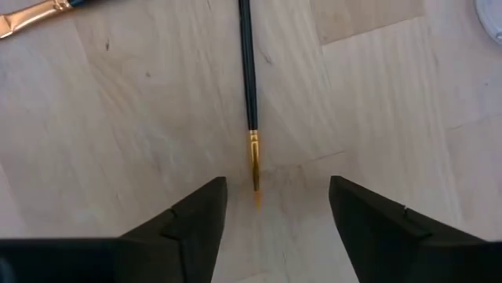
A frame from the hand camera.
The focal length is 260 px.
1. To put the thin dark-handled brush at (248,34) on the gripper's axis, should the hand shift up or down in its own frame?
up
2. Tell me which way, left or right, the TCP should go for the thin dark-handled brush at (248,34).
left
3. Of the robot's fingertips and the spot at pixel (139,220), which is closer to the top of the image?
the robot's fingertips
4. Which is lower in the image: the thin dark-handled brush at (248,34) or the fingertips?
the fingertips
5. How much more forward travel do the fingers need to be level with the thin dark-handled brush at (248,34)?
0.7in
